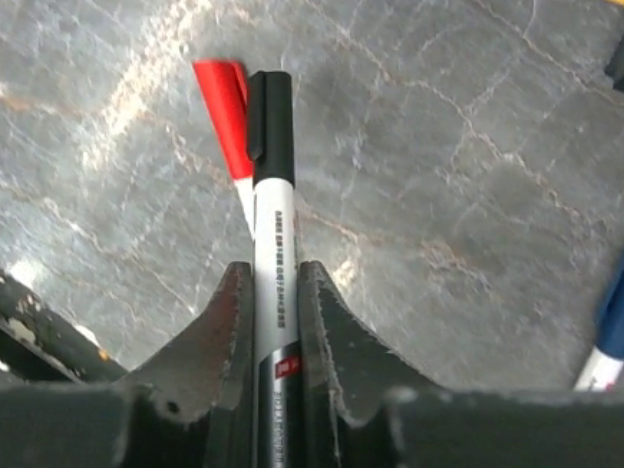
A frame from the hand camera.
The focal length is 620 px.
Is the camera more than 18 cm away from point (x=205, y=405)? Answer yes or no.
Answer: no
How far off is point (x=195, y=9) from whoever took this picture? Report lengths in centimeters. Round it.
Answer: 20 cm
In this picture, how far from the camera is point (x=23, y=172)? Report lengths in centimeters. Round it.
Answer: 23 cm
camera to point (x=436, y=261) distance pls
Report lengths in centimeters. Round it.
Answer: 22 cm
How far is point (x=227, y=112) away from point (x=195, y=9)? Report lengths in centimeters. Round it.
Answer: 4 cm
